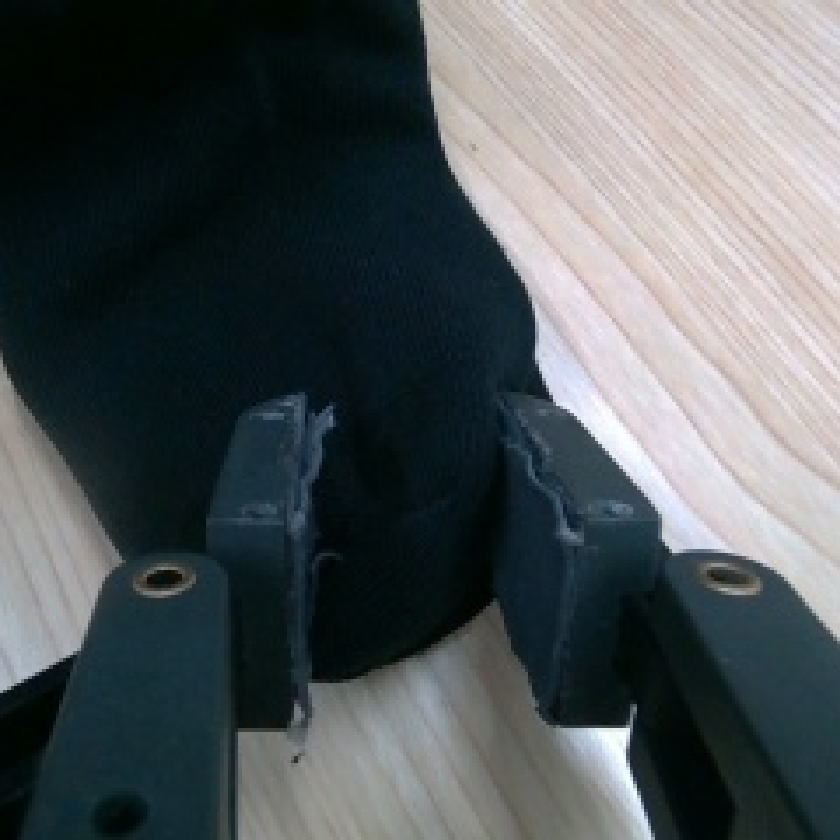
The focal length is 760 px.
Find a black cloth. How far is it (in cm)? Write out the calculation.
Pixel: (176, 148)
Opposite edges: (16, 378), (436, 126)
Size in the image = √((436 − 16)² + (378 − 126)²) = 490 px
Physical size ≈ 8.6 cm
Distance = focal length × physical size ÷ size in the image = 760 × 8.6 ÷ 490 = 13.3 cm
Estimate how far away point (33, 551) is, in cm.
11.7
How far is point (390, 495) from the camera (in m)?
0.085
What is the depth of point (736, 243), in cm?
13.2
